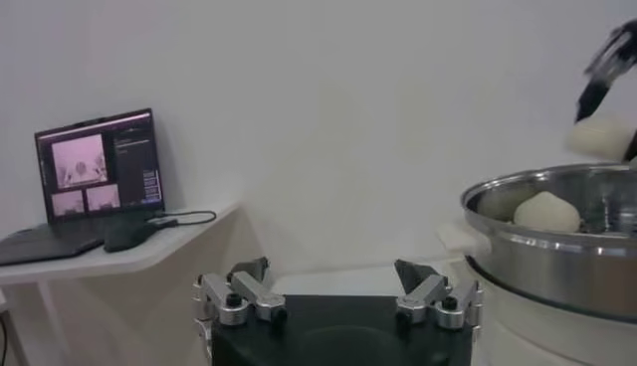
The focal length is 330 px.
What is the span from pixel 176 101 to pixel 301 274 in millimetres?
525

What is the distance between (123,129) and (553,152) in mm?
985

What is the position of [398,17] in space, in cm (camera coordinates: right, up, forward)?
(16.6, 35.3, 68.9)

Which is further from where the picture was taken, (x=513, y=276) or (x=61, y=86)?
(x=61, y=86)

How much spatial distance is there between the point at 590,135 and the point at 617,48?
94mm

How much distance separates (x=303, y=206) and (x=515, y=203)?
0.451m

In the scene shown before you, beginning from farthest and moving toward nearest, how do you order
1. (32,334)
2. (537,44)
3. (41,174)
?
1. (32,334)
2. (41,174)
3. (537,44)

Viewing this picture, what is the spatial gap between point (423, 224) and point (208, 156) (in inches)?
21.31

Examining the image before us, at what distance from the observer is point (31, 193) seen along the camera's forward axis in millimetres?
915

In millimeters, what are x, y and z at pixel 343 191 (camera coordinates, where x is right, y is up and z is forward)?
(56, -17, 768)

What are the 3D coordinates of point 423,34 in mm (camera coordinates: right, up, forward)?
(218, 316, 686)

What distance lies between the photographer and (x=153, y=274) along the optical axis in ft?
2.913

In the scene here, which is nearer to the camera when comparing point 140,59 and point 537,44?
point 537,44

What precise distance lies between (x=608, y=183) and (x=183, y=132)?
2.743 ft

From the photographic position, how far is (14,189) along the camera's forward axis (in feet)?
3.022

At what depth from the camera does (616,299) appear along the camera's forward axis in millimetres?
269

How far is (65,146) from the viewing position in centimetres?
84.1

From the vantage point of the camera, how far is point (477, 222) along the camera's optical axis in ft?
1.208

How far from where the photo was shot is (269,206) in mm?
806

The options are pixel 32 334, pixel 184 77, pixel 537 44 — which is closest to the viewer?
pixel 537 44

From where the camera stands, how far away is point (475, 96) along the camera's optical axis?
2.256ft

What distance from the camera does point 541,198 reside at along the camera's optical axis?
456 mm

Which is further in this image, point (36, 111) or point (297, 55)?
point (36, 111)
